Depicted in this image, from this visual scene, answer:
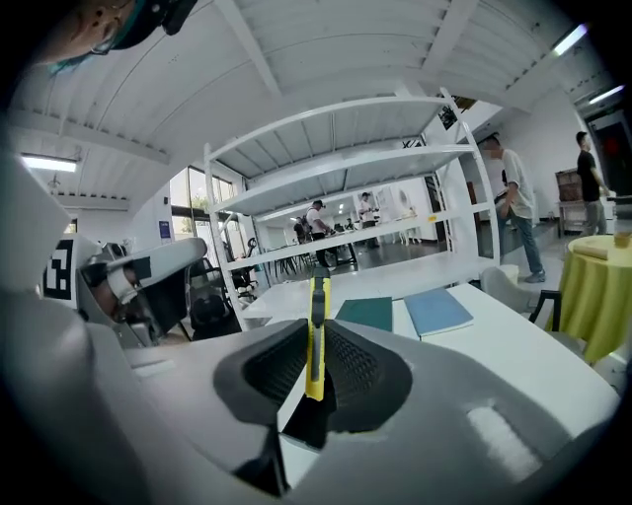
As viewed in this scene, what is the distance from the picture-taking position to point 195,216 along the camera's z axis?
4.125 m

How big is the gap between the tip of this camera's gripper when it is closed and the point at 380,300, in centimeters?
36.8

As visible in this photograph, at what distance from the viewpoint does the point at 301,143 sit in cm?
107.5

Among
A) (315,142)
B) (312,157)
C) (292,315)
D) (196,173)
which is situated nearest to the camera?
(292,315)

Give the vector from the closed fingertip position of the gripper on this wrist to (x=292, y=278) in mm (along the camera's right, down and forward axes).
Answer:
(-483, 625, 2997)

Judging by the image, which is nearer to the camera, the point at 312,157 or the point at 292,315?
the point at 292,315

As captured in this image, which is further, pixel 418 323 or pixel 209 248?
pixel 209 248

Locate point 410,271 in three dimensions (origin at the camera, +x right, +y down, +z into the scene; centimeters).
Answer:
(72.9, 19.2, 102.8)

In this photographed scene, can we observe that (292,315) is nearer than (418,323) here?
No

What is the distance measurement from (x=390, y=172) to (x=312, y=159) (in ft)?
2.543

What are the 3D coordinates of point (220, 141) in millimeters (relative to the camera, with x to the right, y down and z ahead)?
(-1237, -1374, 1498)

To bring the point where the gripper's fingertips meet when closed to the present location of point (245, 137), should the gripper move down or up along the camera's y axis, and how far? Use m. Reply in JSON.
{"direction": "up", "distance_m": 0.790}

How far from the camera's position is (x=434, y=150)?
26.24 inches

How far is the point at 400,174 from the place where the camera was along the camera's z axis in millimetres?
1106

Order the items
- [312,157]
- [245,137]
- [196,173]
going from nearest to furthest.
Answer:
[245,137]
[312,157]
[196,173]

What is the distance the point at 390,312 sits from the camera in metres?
0.329

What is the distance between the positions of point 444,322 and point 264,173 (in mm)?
1701

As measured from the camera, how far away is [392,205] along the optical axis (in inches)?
168.89

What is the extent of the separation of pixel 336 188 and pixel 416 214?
3008mm

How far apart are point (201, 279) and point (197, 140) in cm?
183.0

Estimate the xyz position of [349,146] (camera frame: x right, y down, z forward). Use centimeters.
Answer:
(31.8, -96.2, 124.8)

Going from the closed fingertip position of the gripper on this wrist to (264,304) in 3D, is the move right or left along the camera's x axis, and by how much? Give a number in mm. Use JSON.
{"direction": "left", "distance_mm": 379}

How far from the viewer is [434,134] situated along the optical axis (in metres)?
1.017

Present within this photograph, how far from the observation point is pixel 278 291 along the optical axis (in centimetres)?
128.8

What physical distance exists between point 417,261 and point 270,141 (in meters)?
1.587

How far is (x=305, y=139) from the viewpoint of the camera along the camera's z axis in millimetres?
1031

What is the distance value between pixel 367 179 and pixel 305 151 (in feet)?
1.990
